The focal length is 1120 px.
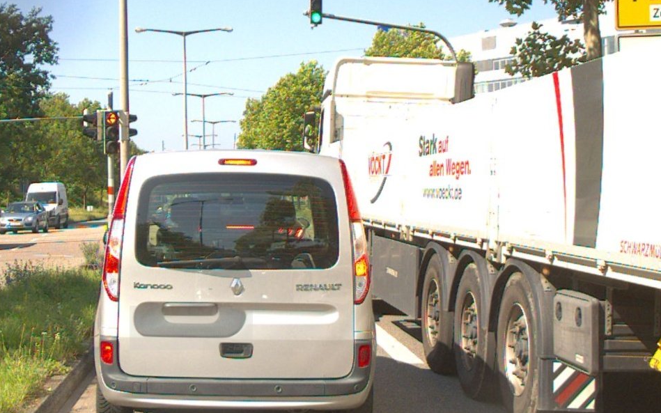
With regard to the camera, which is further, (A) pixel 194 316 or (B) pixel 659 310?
(A) pixel 194 316

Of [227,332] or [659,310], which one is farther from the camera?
[227,332]

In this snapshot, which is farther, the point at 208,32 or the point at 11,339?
the point at 208,32

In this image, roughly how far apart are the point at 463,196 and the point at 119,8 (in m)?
17.3

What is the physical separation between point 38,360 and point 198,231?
1.67 metres

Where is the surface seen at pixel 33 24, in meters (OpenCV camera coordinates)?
(-19.95, -11.68, 74.16)

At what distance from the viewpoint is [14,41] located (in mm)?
72844

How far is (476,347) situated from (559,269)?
201 centimetres

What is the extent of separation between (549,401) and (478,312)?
1.99 metres

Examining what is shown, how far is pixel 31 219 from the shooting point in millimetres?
51999

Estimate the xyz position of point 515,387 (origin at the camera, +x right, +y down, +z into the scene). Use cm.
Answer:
(123, 115, 771)

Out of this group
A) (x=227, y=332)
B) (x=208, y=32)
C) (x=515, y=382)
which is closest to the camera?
(x=227, y=332)

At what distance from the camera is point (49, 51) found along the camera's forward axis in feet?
244

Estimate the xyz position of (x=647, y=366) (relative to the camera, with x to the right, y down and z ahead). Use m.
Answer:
(1.70, 0.83, 6.28)

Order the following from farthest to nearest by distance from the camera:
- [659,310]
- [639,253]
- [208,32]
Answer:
[208,32] > [659,310] > [639,253]

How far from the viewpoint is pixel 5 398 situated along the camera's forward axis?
6808 mm

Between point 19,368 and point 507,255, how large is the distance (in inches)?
138

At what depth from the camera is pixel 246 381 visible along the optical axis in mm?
6658

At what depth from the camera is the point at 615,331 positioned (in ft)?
20.5

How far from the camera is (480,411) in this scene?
311 inches

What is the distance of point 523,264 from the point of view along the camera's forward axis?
7669mm

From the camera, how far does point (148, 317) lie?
661cm

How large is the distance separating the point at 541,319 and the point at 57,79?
72.9m
